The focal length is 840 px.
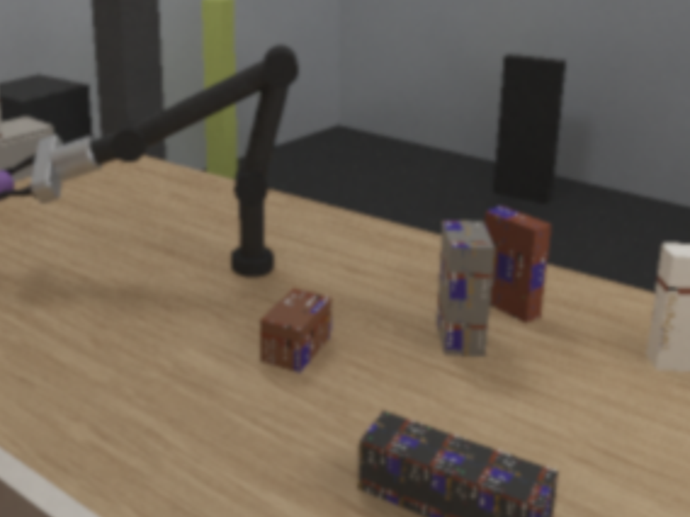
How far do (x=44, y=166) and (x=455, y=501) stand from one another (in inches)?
34.68

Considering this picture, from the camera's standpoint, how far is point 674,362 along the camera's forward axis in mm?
1340

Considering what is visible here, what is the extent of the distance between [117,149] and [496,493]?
2.721 ft

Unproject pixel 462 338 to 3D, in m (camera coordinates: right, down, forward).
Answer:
(0.170, 0.115, 1.335)

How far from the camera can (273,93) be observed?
55.86 inches

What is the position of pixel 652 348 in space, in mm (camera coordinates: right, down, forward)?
(442, 124, 1356)

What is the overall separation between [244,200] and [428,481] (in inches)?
25.64

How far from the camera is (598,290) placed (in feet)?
5.156

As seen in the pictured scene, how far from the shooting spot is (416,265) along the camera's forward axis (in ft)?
5.341

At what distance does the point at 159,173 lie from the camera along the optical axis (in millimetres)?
2048

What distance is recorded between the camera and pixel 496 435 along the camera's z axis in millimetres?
1178

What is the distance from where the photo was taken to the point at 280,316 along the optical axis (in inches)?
50.33

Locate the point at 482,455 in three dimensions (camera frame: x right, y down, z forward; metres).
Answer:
(0.148, 0.217, 1.023)

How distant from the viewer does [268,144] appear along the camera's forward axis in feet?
4.790

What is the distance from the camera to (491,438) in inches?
46.15
